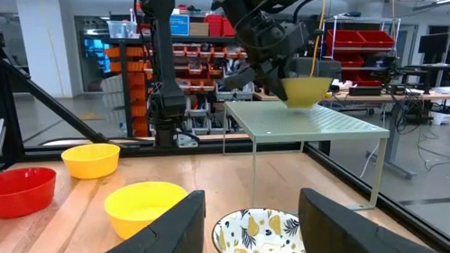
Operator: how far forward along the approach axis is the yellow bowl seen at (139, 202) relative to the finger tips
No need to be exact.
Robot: 32 centimeters in the pointing direction.
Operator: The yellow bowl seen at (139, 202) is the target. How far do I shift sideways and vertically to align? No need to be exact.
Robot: It needs 15 centimeters left and 19 centimeters down.
